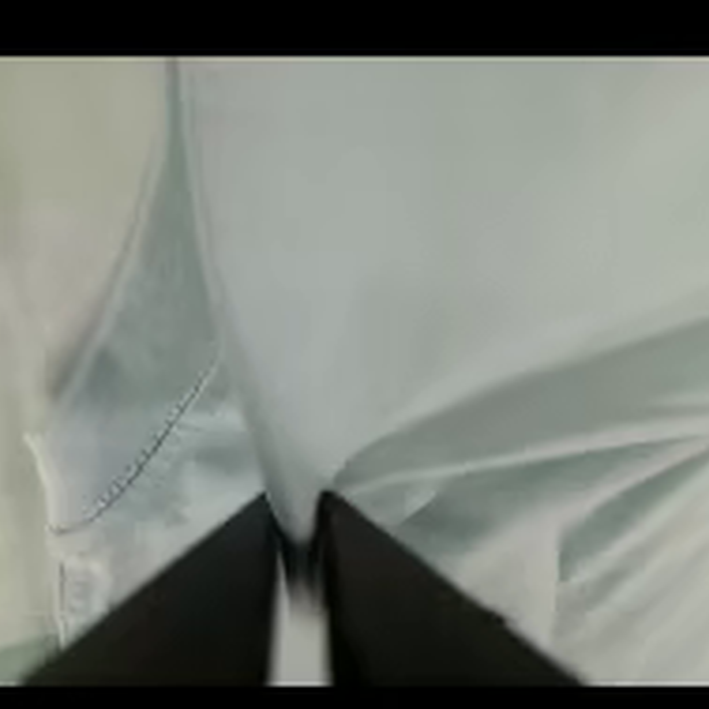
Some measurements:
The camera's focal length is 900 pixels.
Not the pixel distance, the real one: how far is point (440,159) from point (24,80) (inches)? Approximately 3.3 in
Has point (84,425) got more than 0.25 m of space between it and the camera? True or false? False
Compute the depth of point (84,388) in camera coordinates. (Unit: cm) Approximately 19.2 cm
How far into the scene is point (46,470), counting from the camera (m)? Approximately 0.200 m
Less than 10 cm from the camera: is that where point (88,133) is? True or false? False
